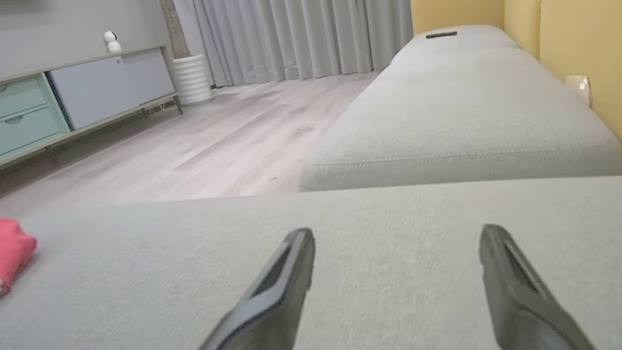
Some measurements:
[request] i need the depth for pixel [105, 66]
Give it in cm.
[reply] 276 cm.
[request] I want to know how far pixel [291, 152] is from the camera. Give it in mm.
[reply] It's 1986 mm away.
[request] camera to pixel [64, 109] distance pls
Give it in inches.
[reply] It's about 98 in away.
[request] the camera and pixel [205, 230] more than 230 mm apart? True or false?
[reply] True
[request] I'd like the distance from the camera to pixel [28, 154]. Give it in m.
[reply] About 2.33 m from the camera.
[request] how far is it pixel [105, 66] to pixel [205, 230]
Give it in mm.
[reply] Somewhere around 2651 mm.
